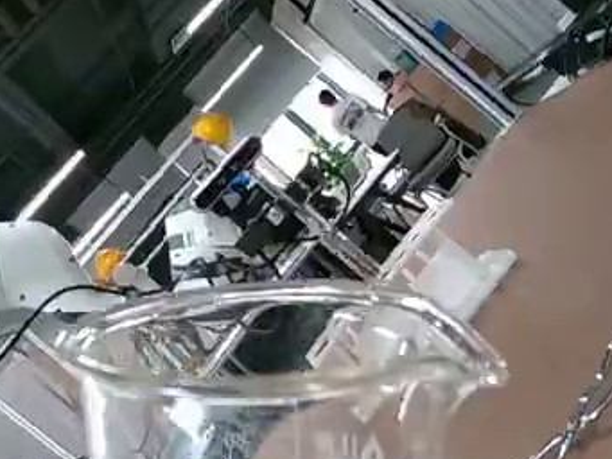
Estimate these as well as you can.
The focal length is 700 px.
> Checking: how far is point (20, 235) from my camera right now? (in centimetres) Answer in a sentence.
Point (20, 235) appears at a camera distance of 71.8 centimetres.
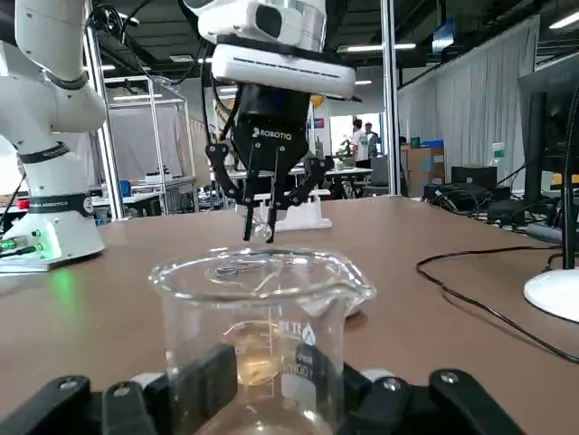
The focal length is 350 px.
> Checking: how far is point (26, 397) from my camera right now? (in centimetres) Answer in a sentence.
Point (26, 397) appears at a camera distance of 31.6 centimetres.
